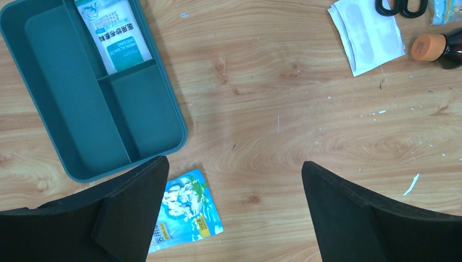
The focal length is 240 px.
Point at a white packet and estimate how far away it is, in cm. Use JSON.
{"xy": [109, 20], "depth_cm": 27.8}
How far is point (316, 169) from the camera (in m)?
0.121
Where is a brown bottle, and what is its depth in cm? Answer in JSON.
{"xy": [437, 47], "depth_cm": 25.0}
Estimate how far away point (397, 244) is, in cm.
6.0
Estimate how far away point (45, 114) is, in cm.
27.4
